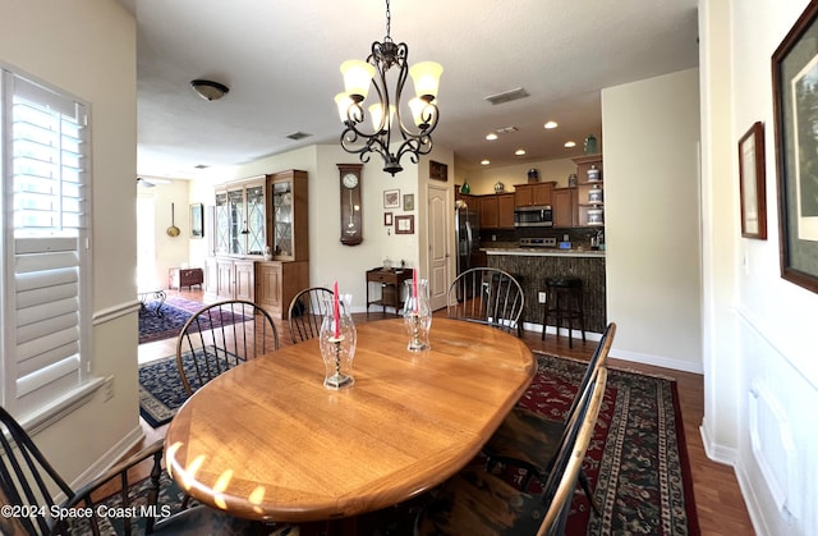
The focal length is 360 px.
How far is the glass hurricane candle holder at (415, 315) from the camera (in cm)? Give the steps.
Edge pixels: (417, 280), (417, 351)
Physical span ~ 34.4 cm
Span in the image = 351 - 280 = 71 px
Distance from the camera = focal length * physical span / span in the image = 360 * 34.4 / 71 = 174.4 cm
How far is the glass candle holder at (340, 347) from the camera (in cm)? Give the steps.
Edge pixels: (339, 295), (339, 388)
Physical span ~ 34.1 cm
Span in the image = 388 - 295 = 93 px
Distance from the camera = focal length * physical span / span in the image = 360 * 34.1 / 93 = 132.0 cm
